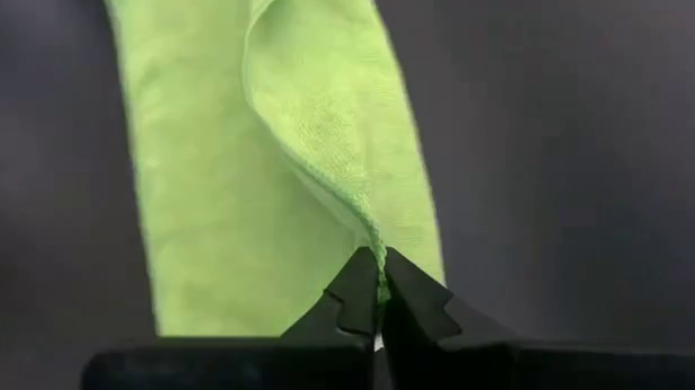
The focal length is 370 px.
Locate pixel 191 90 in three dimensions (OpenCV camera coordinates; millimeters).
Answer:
(-104, -69, 240)

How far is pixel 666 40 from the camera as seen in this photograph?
0.846 ft

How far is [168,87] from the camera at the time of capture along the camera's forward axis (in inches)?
9.56

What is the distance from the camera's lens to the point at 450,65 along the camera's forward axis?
0.259 m

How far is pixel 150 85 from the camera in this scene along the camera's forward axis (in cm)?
24.5

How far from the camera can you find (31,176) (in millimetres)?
249

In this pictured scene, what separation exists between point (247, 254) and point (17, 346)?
0.506 feet

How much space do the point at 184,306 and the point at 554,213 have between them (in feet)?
0.774

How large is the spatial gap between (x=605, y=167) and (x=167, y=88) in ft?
0.961

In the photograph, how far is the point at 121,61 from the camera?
26.9cm

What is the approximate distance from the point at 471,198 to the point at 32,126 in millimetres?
311

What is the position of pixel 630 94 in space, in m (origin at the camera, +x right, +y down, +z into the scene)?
(0.193, -0.069, 0.248)

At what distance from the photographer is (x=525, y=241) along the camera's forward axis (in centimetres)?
22.7

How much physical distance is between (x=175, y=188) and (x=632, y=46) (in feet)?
1.077

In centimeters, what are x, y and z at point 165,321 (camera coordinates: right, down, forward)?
(-11.0, 7.6, 21.7)

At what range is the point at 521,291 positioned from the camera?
219 millimetres

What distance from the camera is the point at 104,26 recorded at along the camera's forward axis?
0.910 feet

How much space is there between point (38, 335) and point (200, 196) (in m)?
0.131
